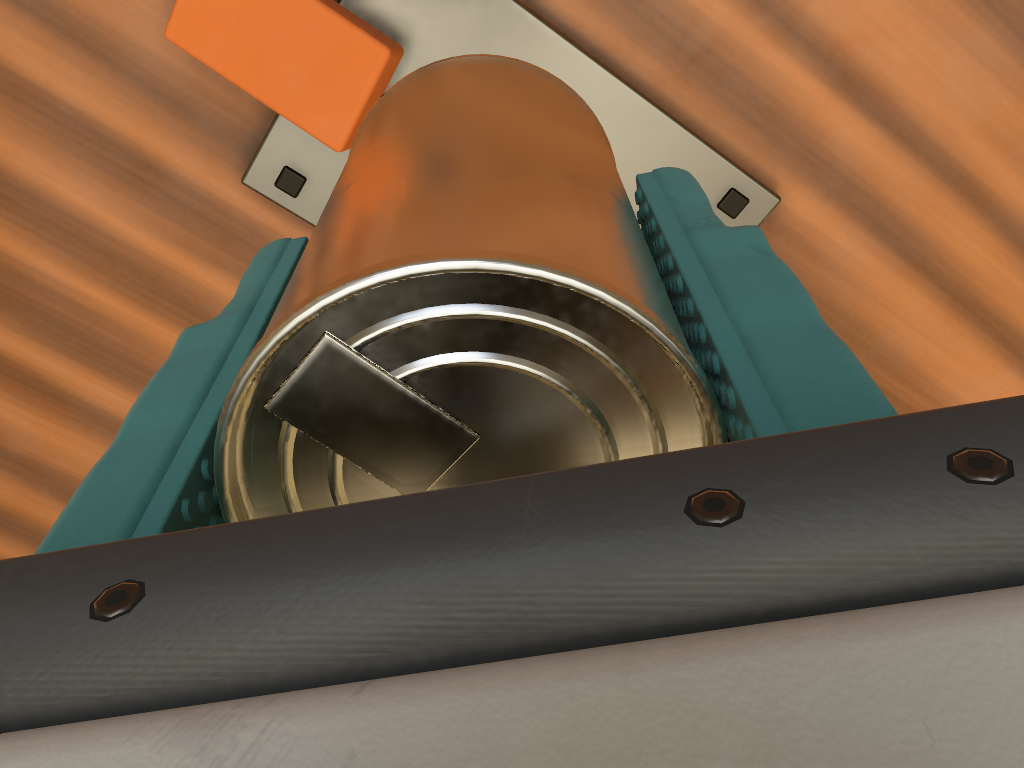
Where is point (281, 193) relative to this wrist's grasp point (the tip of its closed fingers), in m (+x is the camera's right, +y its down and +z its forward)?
(-0.103, -0.064, 0.227)

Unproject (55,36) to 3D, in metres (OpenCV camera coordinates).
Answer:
(-0.203, -0.155, 0.385)

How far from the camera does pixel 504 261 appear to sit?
0.097 meters

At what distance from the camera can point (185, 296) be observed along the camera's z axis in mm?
452

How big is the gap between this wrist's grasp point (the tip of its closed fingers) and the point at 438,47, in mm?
230

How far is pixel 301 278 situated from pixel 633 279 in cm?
4.4

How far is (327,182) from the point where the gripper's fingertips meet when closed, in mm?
248

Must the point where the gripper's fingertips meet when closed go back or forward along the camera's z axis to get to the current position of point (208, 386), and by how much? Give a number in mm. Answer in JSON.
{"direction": "back", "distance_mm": 56}

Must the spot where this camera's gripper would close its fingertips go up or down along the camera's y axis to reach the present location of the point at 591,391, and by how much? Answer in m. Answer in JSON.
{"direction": "down", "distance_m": 0.028}

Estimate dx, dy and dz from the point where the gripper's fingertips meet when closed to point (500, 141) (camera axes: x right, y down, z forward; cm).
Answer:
(0.5, -1.3, -4.3)

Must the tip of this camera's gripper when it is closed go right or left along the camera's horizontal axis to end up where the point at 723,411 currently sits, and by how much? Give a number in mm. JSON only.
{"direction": "right", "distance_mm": 34}

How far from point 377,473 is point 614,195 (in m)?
0.065

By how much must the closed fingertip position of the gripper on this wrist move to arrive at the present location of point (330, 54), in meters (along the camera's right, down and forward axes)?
(-0.068, -0.108, 0.171)

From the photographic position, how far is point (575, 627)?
0.061 m

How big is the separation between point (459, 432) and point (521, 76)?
0.349 ft

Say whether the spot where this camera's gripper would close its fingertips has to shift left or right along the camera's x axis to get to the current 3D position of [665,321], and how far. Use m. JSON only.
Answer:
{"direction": "right", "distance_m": 0.026}

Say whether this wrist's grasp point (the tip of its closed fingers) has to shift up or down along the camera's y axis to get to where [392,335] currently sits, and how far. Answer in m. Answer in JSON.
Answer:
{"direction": "down", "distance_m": 0.021}

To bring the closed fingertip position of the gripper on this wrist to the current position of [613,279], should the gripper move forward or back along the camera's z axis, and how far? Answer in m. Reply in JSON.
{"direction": "back", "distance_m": 0.078}

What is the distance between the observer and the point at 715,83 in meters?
0.401

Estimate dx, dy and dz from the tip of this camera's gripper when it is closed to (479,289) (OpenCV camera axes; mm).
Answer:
(3, 16, -81)
